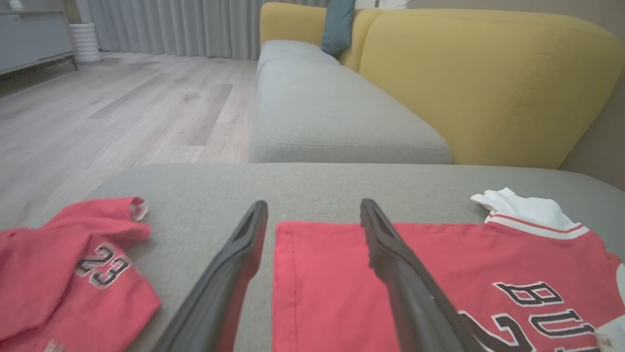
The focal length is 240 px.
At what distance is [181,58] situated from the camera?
2948 mm

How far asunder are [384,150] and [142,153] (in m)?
1.079

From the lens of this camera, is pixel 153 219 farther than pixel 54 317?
Yes

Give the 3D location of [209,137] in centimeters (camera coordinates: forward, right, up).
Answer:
(128.1, -55.7, 26.4)

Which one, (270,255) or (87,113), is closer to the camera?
(270,255)

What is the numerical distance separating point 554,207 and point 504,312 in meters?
0.217

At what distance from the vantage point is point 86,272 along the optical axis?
0.603 feet

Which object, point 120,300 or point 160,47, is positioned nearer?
point 120,300

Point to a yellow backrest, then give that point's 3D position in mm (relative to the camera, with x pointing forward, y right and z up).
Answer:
(488,83), at (609, 459, 270)

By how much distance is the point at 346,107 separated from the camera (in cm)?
72.1

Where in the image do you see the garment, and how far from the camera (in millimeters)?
(331, 283), 228 millimeters

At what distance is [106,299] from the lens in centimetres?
17.6

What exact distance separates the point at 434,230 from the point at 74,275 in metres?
0.359

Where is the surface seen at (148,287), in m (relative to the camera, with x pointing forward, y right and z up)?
(0.201, -0.141, -0.087)

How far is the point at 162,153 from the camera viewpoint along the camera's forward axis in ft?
3.615

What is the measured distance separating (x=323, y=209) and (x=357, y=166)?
0.158 metres

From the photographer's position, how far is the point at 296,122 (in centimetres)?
62.8

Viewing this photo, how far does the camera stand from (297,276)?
9.13 inches

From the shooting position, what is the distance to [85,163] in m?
0.988
